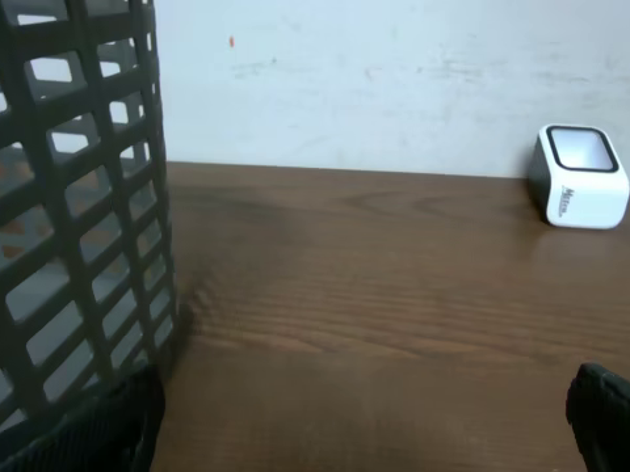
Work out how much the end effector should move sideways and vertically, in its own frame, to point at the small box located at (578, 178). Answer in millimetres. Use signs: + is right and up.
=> 227, -71
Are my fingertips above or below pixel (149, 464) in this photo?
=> Above
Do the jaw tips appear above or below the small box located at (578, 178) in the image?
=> Below
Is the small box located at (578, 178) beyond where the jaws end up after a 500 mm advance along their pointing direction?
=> No
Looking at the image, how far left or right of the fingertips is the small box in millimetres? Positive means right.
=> 227
